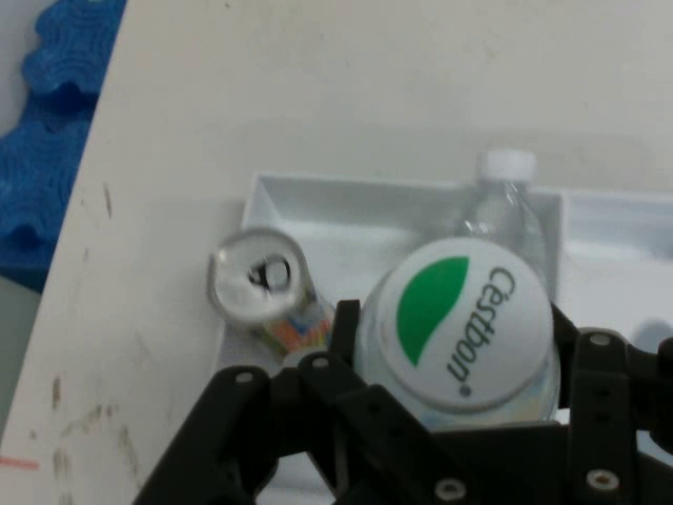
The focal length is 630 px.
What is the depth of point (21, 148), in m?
0.646
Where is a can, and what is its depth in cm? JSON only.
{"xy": [265, 295], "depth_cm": 32.1}
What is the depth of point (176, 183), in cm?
51.5
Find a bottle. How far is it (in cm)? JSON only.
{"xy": [454, 337], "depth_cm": 15.0}
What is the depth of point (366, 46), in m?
0.536
